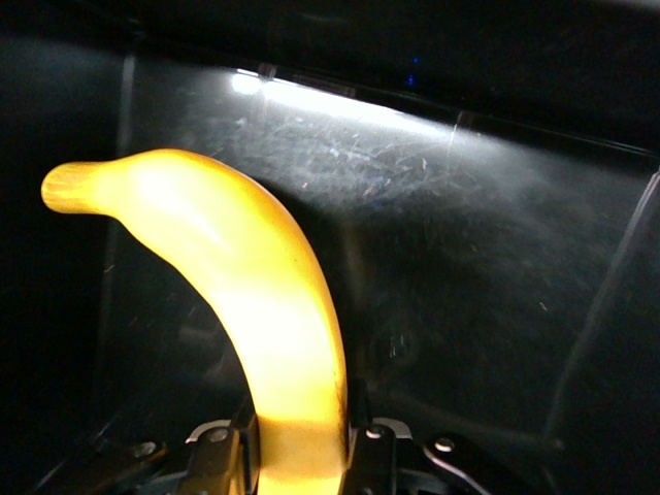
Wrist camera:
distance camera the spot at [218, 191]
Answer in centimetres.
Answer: 12.2 centimetres.
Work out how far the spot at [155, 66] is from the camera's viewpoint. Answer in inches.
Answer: 6.9 inches.
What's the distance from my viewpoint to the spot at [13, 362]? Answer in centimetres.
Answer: 15.9 centimetres.
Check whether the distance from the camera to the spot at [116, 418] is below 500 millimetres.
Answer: Yep.
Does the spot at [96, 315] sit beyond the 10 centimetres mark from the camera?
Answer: Yep.
